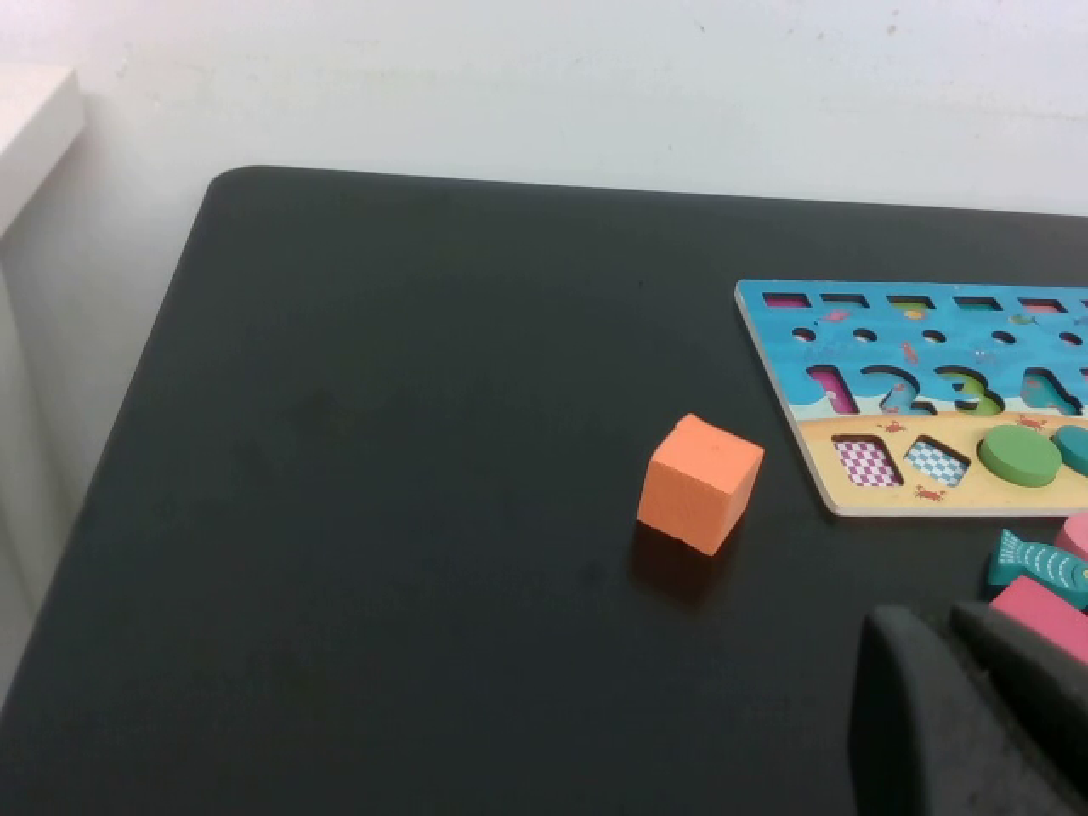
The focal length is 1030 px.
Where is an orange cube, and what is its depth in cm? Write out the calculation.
Pixel: (699, 483)
Edge pixels: (671, 538), (723, 431)
Size in the image = √((723 − 671)² + (538 − 431)²) = 119 px
Actual size ≈ 4.6 cm
Depth = focal length × actual size / size in the image = 1030 × 4.6 / 119 = 39.8 cm
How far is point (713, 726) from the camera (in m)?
0.331
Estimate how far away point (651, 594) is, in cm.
37.5
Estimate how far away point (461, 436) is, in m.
0.438
